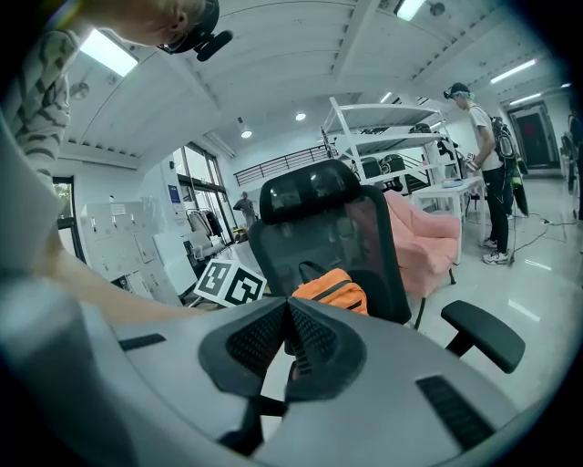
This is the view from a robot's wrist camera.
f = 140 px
**how far is the bag @ <332, 291> from the spot at <336, 212> in real life
A rough figure will do. Spell it out.**
twenty-seven centimetres

**What distance separates the spot at <171, 162> from the camera? A rough figure will do. Spell it out.**
two hundred fifty-nine centimetres

**Tell me the distance between the camera and the spot at <243, 279>. A rough figure will do. Spell it out.**
twenty centimetres

**Quick one: the spot at <326, 141> or the bag @ <332, 291>, which is farther out from the camera?**
the spot at <326, 141>

**Pick the farther one: the spot at <353, 147> or the spot at <388, 170>.**
the spot at <388, 170>

**How far is it from the spot at <388, 170> over to the spot at <243, 279>? A rough figure will do. Spell it out.**
one hundred eighty-six centimetres

**For this image, determine the depth of the spot at <336, 212>. A rough figure will do. Spell it out.**
forty-eight centimetres

**Can you estimate how far the spot at <174, 298> is from the spot at <326, 141>? A rough figure will do. Spell it out.**
three hundred eighteen centimetres

